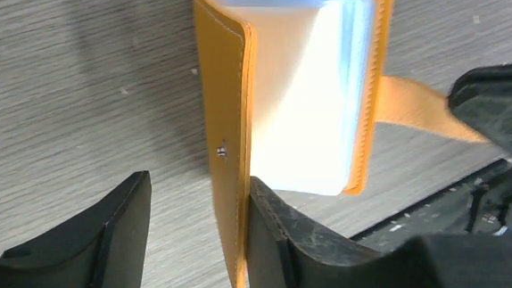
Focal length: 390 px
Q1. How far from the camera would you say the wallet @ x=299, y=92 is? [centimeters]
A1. 16.6 centimeters

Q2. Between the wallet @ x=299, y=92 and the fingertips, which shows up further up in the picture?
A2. The wallet @ x=299, y=92

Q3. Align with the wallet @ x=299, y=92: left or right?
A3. Right

